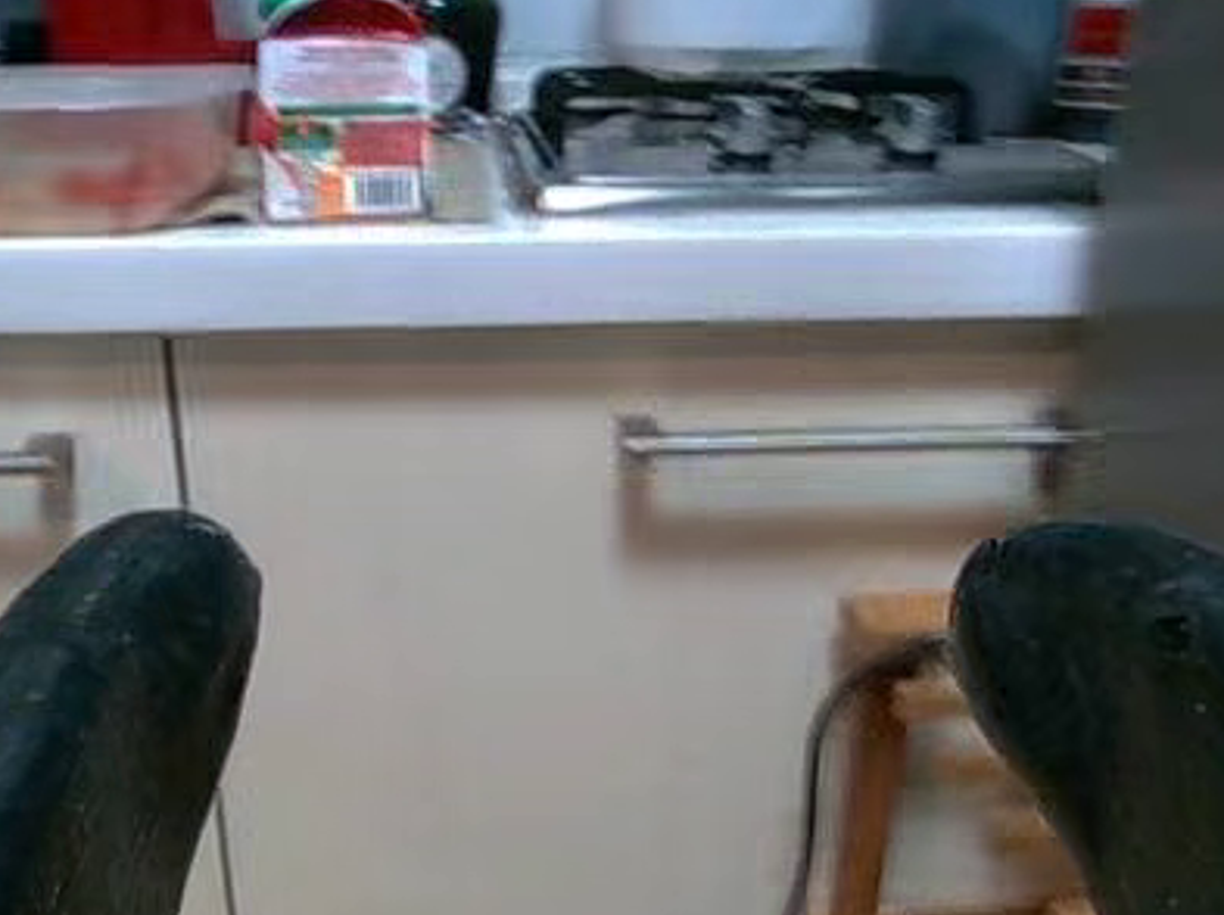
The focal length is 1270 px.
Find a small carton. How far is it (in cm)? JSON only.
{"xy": [344, 70], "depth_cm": 50.8}
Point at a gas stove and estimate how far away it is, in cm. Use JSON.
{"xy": [608, 138], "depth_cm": 63.5}
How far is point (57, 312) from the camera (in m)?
0.503
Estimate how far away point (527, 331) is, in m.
0.520
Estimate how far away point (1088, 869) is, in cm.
8.9
